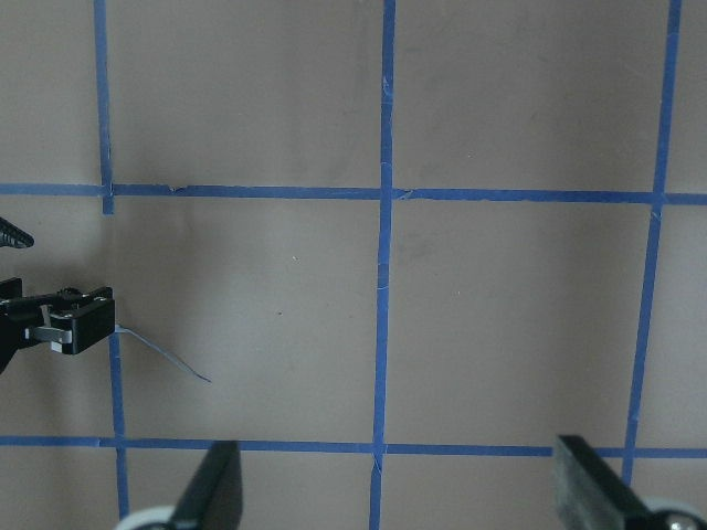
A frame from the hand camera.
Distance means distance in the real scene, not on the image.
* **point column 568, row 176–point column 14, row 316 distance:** 44.2 centimetres
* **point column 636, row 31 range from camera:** 42.7 centimetres
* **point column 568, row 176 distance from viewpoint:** 44.7 centimetres
